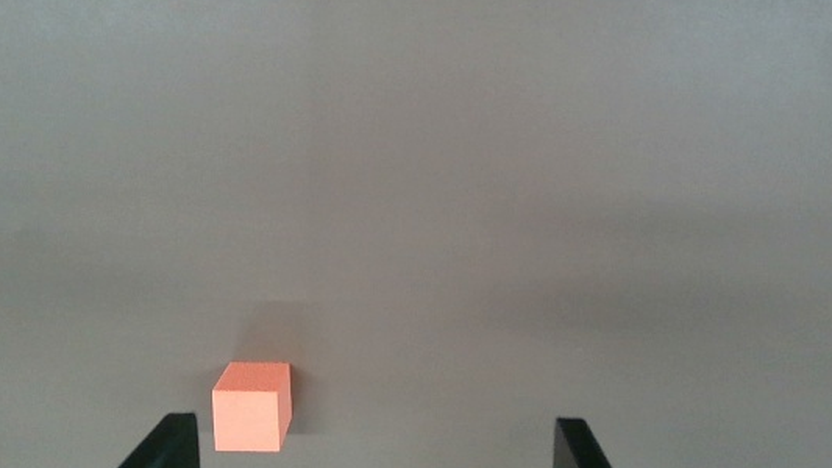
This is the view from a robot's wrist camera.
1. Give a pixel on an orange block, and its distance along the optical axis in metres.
[252, 407], 0.55 m
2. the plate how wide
No plate visible.
